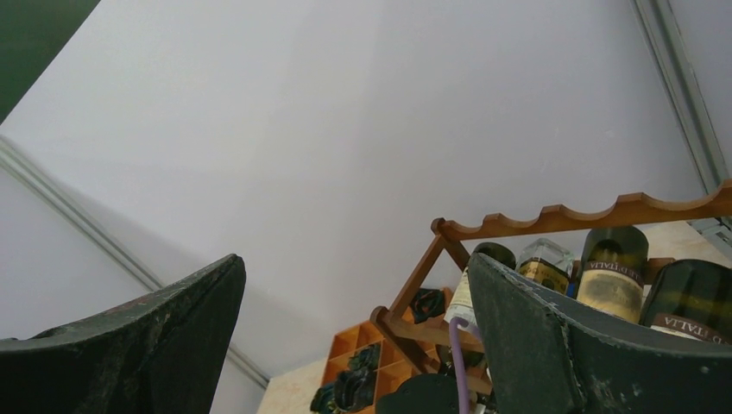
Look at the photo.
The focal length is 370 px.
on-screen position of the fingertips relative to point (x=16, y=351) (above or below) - above
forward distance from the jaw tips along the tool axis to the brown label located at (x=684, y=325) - 5.4 centimetres
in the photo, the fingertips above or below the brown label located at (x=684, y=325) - above
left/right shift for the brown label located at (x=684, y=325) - right: 29.3 centimetres
